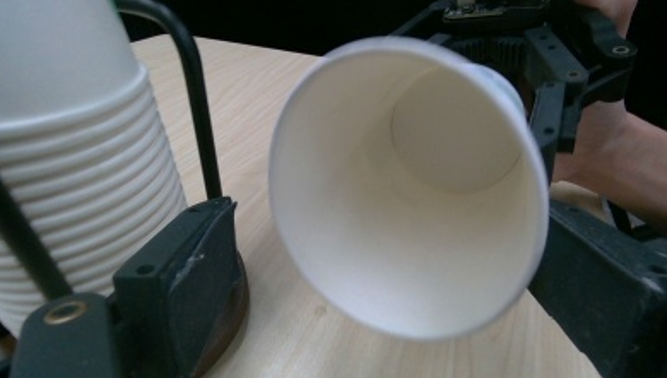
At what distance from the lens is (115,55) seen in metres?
0.105

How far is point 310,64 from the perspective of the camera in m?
0.503

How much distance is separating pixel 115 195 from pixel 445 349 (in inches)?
5.80

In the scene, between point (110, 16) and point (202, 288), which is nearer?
point (202, 288)

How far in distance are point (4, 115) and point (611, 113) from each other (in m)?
0.252

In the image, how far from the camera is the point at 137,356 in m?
0.065

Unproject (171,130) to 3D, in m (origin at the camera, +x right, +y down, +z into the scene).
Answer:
(-0.142, -0.051, 0.329)

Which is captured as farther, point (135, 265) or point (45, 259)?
point (45, 259)

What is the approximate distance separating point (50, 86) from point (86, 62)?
0.011 m

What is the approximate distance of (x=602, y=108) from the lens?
19.3 cm

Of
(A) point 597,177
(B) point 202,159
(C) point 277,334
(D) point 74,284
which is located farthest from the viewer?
(A) point 597,177

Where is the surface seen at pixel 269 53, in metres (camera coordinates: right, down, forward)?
(-0.091, -0.193, 0.533)

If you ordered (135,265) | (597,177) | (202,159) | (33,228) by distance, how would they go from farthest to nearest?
(597,177), (202,159), (33,228), (135,265)

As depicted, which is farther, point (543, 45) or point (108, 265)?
point (543, 45)

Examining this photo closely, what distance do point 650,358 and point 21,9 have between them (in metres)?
0.140

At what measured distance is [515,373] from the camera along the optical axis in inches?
6.28

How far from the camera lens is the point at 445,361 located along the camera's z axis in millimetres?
163

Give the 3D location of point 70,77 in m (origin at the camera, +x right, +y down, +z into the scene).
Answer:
(-0.066, -0.028, 0.094)

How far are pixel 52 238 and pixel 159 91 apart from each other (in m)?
0.339

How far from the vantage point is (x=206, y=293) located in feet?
0.247

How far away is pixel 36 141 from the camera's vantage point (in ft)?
0.301

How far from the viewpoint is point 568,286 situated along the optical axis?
0.072 m

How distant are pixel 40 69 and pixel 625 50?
18.5 cm
